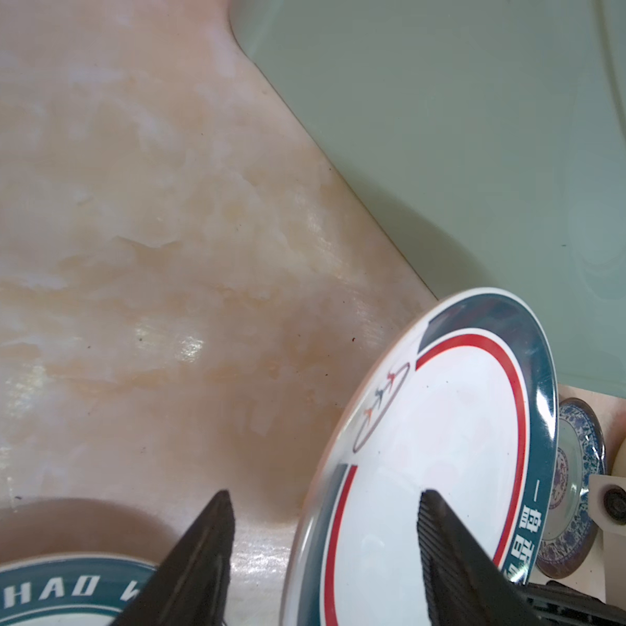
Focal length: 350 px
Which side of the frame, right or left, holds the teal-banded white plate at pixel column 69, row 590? left
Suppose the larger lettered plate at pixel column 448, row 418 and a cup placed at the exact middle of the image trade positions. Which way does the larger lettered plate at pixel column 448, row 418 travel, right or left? left
